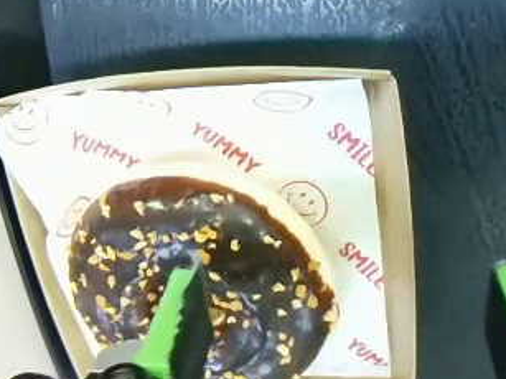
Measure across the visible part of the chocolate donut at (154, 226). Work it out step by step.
Real span ≈ 8.9 cm
Edges: (82, 217), (325, 336)
Span in the image = √((325 − 82)² + (336 − 217)²) = 271 px
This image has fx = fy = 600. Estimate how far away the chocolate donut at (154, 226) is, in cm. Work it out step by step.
Depth = focal length × real span ÷ span in the image = 600 × 8.9 ÷ 271 = 19.7 cm
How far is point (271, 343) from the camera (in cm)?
19.0
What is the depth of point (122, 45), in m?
0.195
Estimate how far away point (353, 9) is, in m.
0.182
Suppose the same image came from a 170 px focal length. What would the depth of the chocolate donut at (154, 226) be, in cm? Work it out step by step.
Depth = focal length × real span ÷ span in the image = 170 × 8.9 ÷ 271 = 5.6 cm
